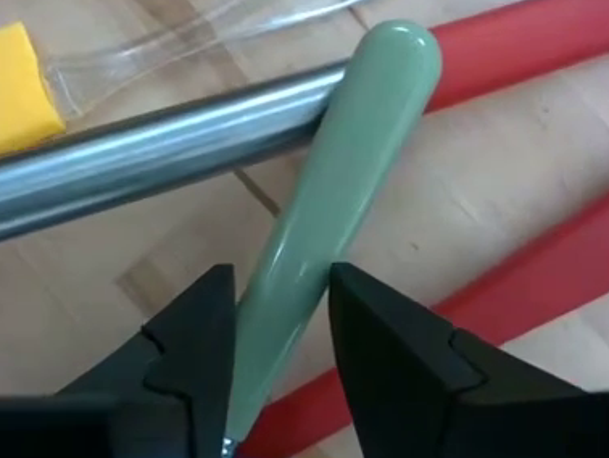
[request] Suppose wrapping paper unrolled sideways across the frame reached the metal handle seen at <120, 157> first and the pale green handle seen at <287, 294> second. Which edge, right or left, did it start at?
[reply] left
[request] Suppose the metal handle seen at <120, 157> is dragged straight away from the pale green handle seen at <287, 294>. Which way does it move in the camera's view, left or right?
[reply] left
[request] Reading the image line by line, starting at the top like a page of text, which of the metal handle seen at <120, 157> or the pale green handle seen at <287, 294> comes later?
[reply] the pale green handle
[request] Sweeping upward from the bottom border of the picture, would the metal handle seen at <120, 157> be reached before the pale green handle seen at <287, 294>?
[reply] no
